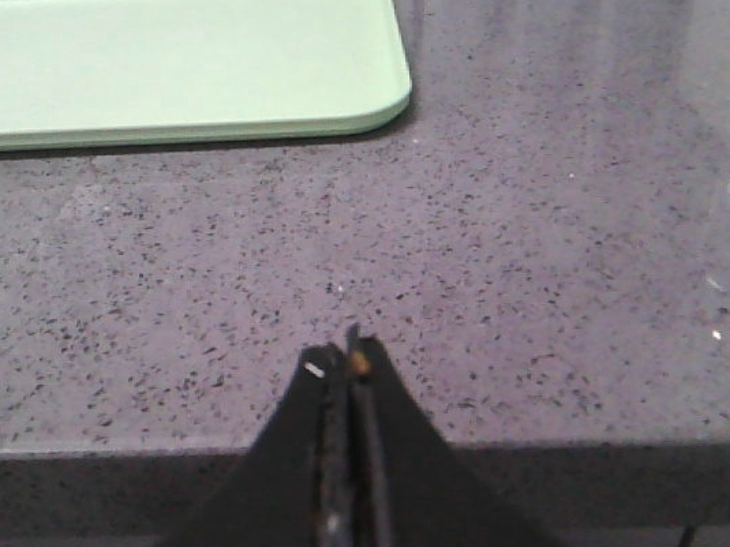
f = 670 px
Q: In the direction the gripper is pointing, how far off is the green tray at (130, 56)?
A: 31.7 cm
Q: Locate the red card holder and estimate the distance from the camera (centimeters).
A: not found
